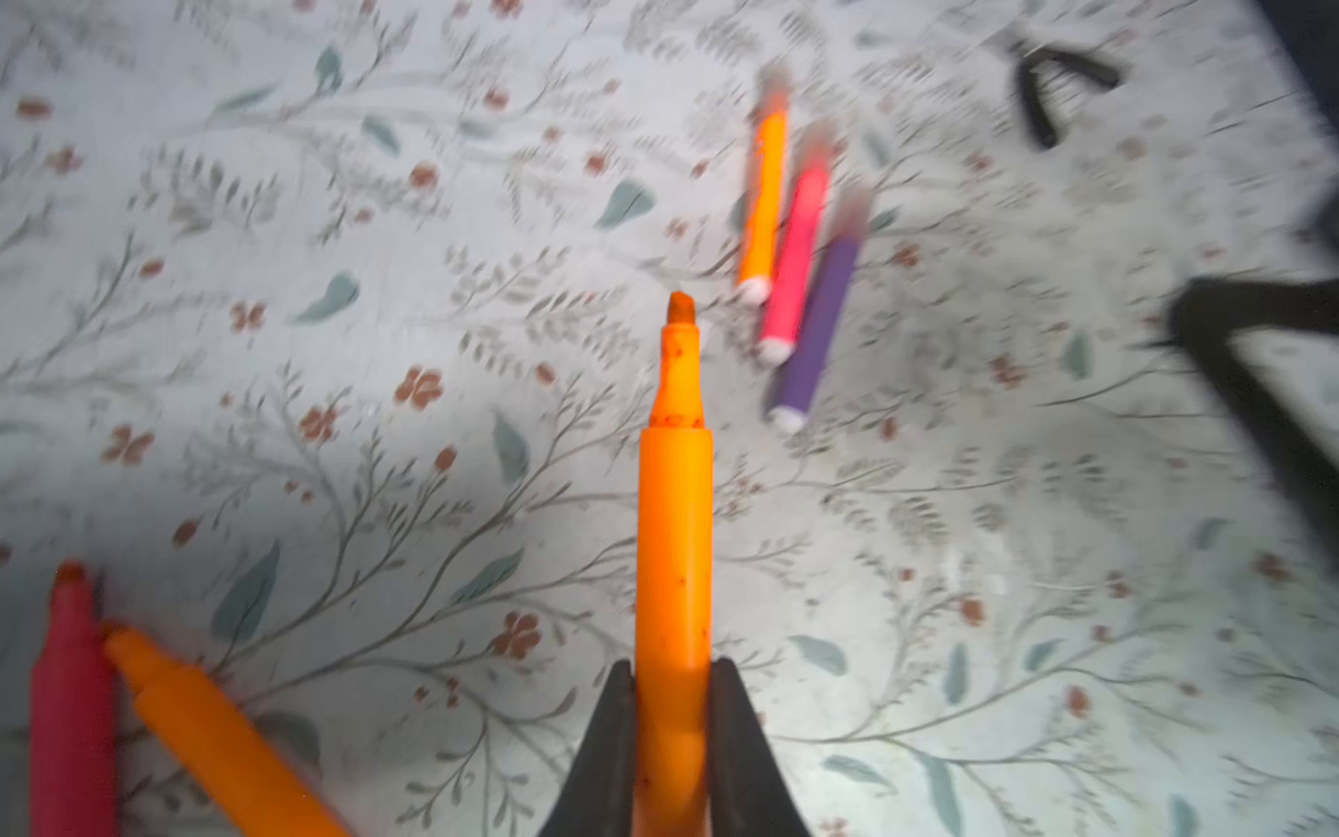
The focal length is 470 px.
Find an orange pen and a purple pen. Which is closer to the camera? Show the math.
Orange pen: pixel (681, 797), depth ≈ 6.2 cm
Purple pen: pixel (802, 370), depth ≈ 20.3 cm
Compare the depths: 6.2 < 20.3
Closer: orange pen
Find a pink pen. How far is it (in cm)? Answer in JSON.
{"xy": [783, 315], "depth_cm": 20.8}
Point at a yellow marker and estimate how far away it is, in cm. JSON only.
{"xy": [769, 146], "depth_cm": 23.4}
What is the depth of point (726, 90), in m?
0.257
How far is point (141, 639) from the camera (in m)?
0.143
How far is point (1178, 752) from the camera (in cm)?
20.3
